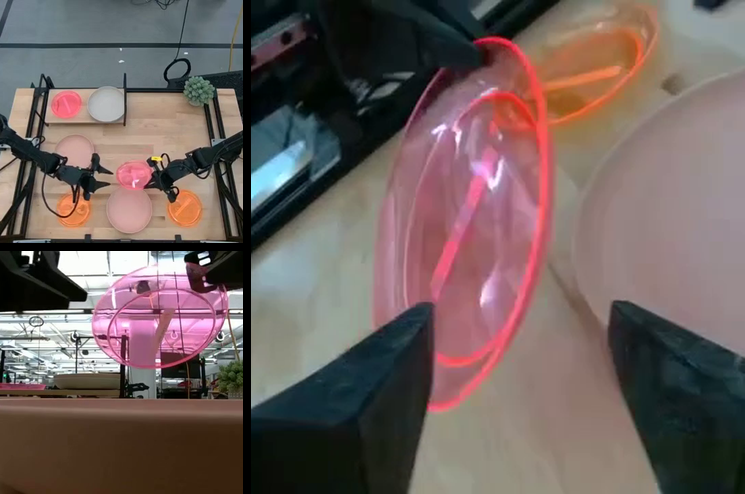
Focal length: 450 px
Operator: Does the TCP fall short of the pink plate near (x=469, y=235) after 0.1 metres along its heading? Yes or no?
Robot: No
Operator: If you want to line up with the pink plate near (x=469, y=235), is it a left or a right move?
Robot: Left
